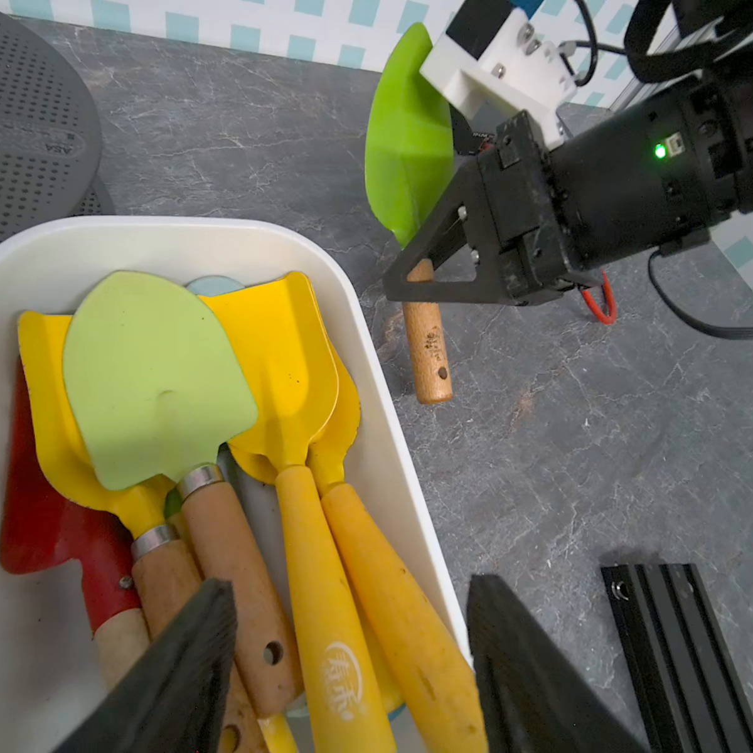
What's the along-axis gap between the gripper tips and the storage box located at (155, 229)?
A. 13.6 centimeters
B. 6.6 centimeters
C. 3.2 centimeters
A
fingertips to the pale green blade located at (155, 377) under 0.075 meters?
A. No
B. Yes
A
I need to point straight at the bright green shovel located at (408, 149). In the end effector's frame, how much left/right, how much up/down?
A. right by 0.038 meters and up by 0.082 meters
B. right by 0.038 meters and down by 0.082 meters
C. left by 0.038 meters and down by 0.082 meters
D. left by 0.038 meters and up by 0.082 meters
A
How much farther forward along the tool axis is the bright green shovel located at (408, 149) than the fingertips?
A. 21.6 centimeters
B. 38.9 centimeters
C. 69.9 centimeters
A
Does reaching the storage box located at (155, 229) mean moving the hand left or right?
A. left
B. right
A
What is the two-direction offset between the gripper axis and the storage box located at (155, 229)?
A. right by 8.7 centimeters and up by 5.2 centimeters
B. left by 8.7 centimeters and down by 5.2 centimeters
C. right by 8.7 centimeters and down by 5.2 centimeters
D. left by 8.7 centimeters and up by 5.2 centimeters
D
